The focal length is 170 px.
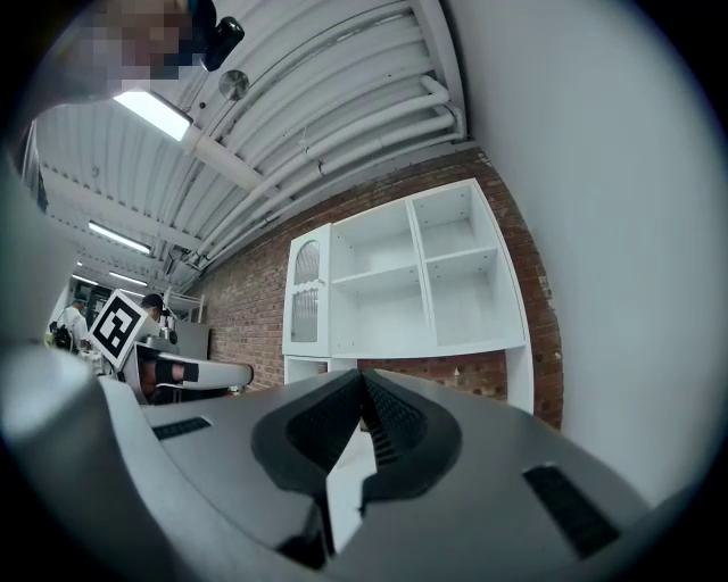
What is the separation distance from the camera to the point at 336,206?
1.343 m

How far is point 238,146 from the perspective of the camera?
3.503 feet

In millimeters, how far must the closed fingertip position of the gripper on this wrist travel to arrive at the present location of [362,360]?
875

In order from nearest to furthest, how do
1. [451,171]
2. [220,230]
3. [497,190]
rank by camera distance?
[497,190]
[451,171]
[220,230]

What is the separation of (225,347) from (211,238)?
1.334 metres

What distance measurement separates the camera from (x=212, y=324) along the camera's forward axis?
1.940 meters

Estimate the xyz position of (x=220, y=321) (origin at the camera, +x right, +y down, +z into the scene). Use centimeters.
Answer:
(-189.1, 44.7, 182.4)

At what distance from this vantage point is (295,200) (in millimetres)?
1378

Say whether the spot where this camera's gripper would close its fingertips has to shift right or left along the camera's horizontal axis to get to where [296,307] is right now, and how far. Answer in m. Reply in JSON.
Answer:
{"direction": "left", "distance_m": 0.332}

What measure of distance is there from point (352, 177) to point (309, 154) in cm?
39.0

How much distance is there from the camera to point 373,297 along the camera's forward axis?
0.891 metres

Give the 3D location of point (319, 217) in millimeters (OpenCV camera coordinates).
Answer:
(-403, -596, 1397)

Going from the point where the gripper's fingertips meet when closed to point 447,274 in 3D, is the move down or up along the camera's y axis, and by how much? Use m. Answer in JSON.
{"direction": "up", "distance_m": 0.106}

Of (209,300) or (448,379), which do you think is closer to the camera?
(448,379)

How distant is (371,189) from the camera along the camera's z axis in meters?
1.222

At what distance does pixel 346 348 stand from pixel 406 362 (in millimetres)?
310

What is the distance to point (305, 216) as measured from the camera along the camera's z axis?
1495mm

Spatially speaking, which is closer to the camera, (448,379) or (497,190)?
(448,379)

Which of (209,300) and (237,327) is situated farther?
(209,300)

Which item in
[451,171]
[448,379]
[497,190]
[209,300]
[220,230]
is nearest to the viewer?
[448,379]

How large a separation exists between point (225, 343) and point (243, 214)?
1479mm

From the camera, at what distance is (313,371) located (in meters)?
0.876

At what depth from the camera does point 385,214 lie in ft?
2.532

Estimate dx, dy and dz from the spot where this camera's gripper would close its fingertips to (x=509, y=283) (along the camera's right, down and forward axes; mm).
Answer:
(450, -63, 338)

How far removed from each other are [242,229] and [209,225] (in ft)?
3.405

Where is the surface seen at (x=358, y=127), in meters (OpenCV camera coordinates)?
(-0.042, -0.960, 0.820)

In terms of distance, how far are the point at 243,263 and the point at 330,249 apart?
5.553 ft
